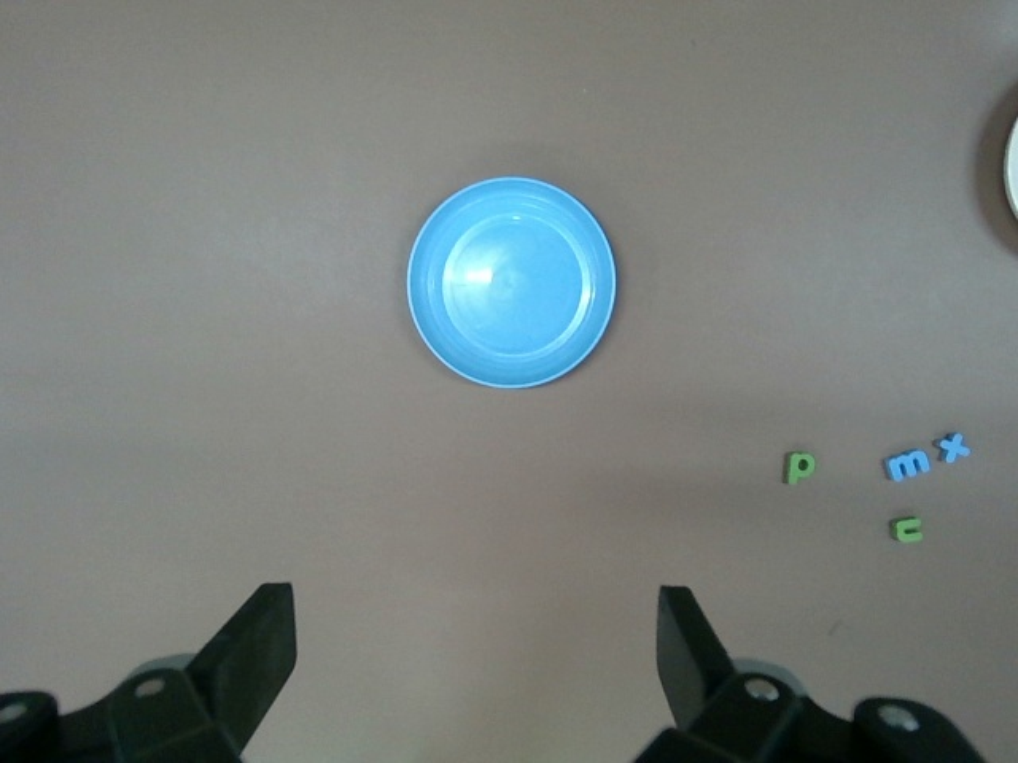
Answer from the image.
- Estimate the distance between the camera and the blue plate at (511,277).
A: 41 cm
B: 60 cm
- B
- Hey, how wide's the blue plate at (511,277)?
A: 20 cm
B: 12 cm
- A
